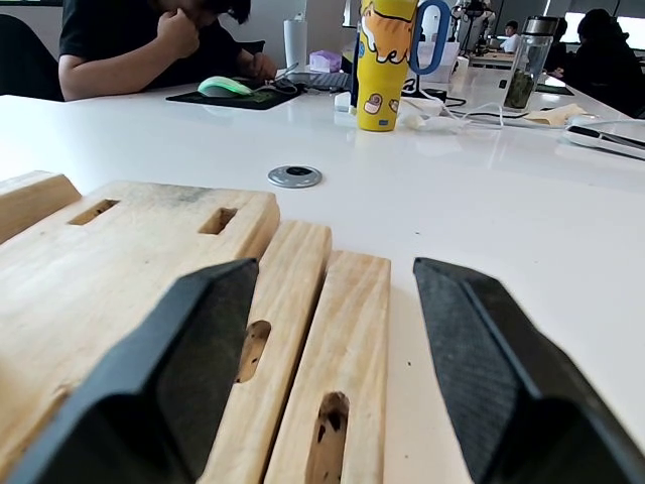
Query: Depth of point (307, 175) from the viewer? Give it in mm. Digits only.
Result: 327
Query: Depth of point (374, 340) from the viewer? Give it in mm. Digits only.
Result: 131
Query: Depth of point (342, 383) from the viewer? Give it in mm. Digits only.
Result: 114
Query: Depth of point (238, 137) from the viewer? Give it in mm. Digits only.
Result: 451
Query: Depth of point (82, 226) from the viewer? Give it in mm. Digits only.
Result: 188
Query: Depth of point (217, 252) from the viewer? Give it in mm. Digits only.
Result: 172
